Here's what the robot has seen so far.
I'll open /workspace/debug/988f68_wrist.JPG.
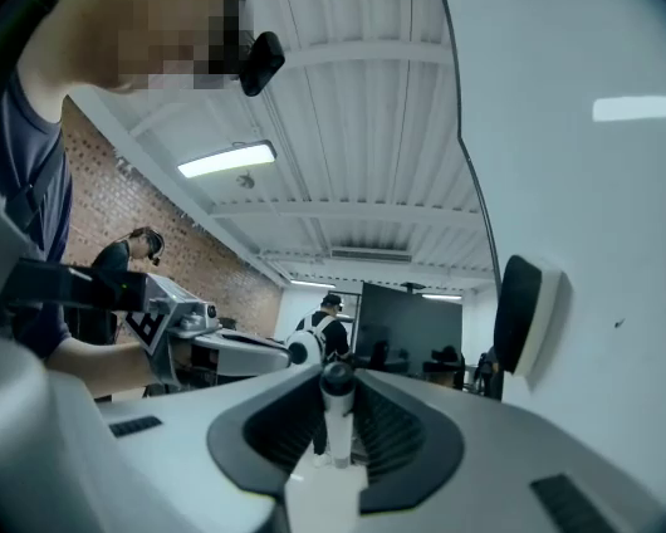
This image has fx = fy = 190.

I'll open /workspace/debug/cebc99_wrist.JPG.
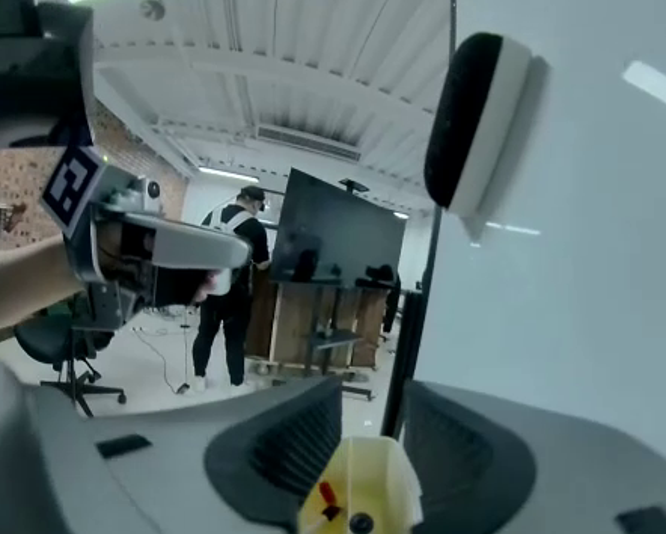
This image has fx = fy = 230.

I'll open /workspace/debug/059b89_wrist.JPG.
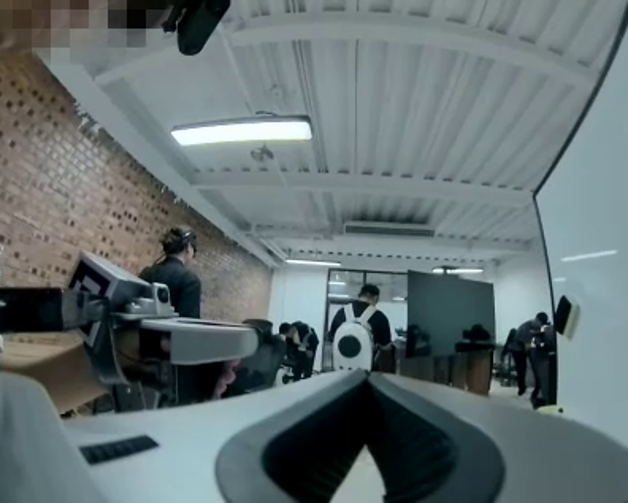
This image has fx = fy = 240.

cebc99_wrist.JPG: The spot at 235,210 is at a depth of 1.64m.
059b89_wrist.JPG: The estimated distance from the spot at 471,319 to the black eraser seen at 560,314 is 1.79m.
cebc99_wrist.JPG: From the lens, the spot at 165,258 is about 0.16m away.
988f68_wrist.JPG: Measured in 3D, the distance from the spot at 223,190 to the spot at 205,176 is 0.34m.
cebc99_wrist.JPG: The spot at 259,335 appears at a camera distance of 2.16m.
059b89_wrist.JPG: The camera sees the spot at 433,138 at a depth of 1.96m.
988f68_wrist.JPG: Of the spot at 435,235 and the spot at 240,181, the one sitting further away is the spot at 435,235.
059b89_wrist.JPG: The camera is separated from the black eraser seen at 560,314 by 0.44m.
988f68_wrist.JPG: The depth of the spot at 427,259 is 3.65m.
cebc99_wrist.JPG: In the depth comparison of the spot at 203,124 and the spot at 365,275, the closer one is the spot at 365,275.
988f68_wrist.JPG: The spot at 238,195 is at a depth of 2.64m.
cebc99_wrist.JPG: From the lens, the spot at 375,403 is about 1.84m away.
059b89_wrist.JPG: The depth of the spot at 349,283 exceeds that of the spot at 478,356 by 2.83m.
